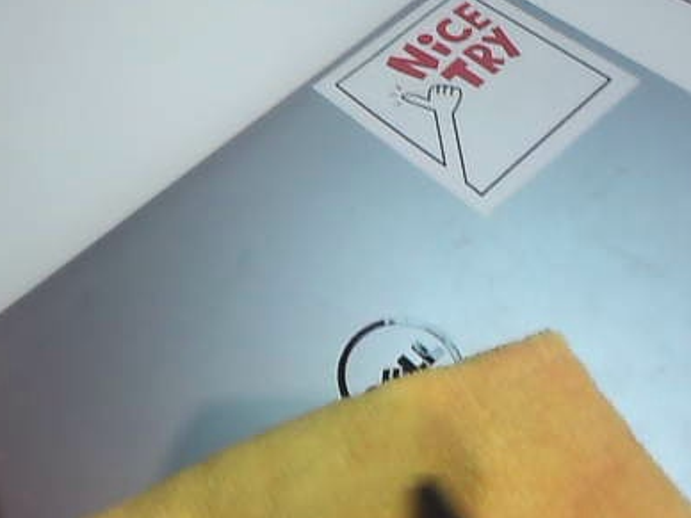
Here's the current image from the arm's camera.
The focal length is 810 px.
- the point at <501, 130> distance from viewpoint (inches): 12
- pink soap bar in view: No
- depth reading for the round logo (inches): 10
